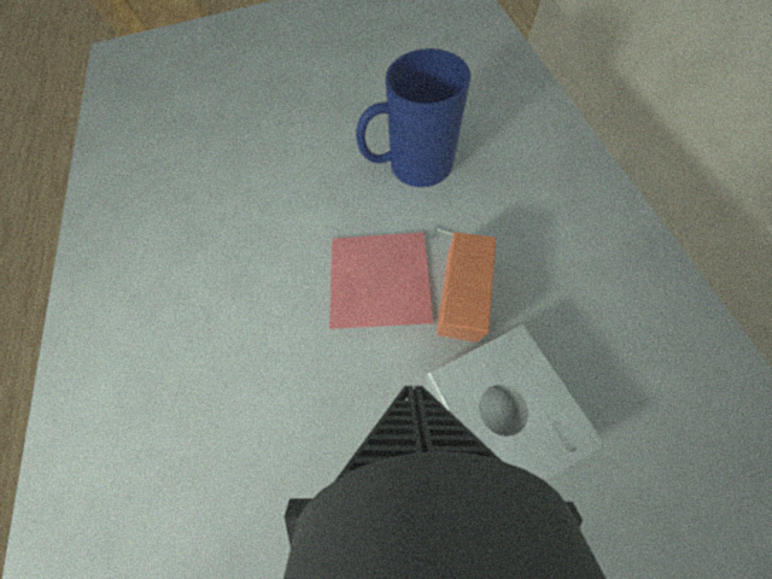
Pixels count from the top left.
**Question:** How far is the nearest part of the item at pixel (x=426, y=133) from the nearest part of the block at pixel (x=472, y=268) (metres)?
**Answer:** 0.092

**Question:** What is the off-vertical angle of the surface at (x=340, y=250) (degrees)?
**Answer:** 90

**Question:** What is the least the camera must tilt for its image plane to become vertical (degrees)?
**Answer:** 69

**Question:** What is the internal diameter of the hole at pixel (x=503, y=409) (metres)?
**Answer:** 0.037

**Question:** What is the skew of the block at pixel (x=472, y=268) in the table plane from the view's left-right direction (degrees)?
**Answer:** 79

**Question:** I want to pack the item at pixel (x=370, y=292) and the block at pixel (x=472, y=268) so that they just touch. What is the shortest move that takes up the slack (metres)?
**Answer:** 0.005

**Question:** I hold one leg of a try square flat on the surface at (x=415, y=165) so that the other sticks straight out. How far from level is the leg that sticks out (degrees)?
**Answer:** 0

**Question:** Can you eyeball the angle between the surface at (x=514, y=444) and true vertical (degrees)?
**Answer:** 90

